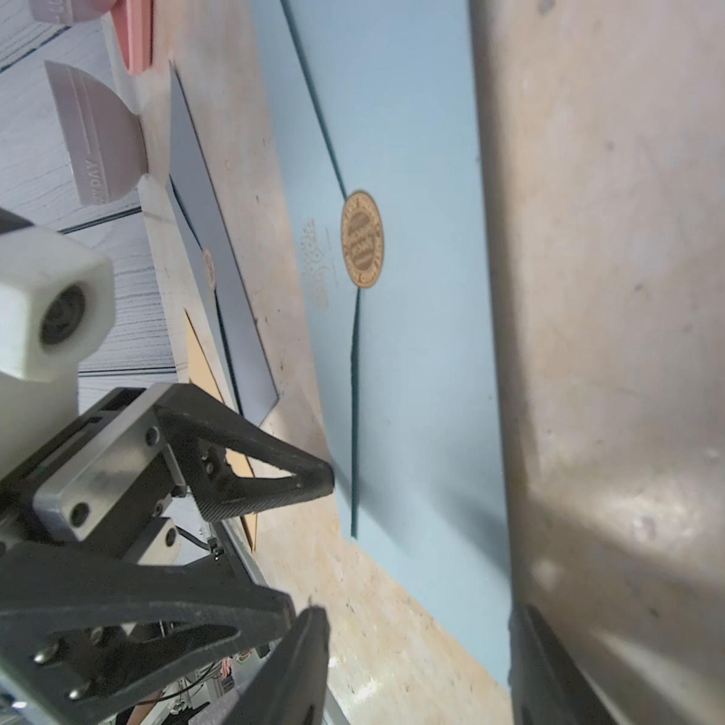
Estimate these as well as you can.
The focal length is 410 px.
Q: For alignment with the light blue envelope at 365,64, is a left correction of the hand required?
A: Yes
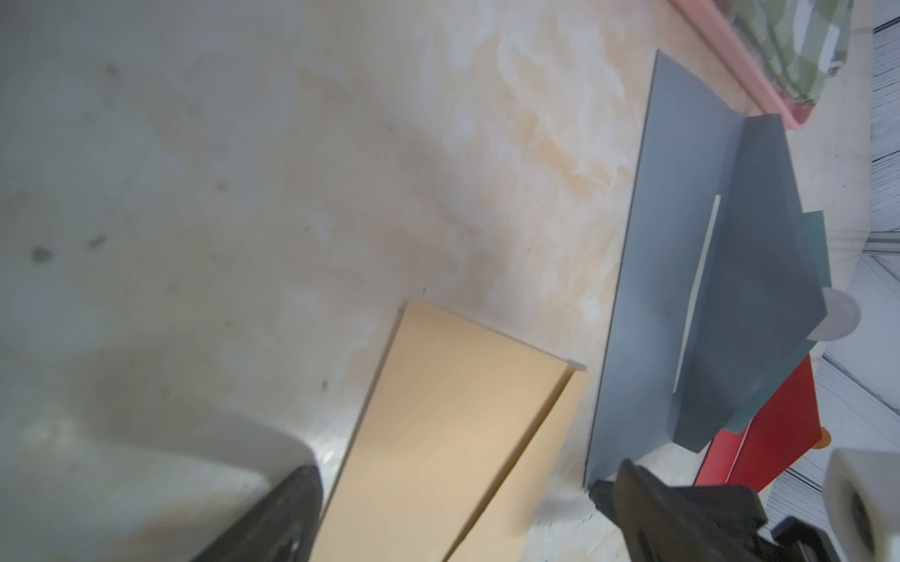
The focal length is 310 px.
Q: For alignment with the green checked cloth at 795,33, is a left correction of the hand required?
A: No
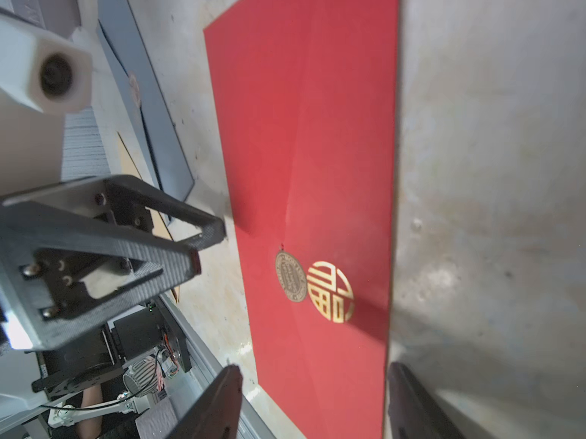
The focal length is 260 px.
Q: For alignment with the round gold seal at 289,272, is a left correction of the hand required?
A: Yes
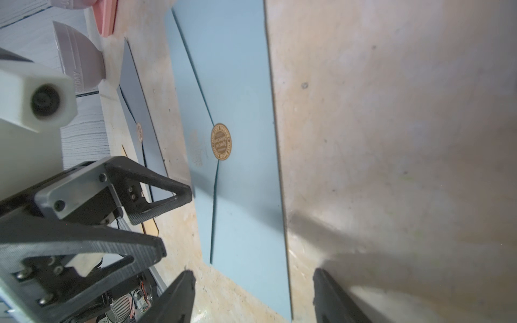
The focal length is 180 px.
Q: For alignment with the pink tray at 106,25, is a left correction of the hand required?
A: Yes
